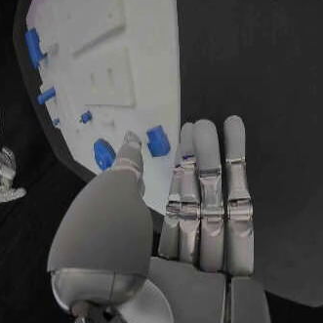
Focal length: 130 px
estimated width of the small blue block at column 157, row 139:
2.3 centimetres
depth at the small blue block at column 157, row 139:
14.1 centimetres
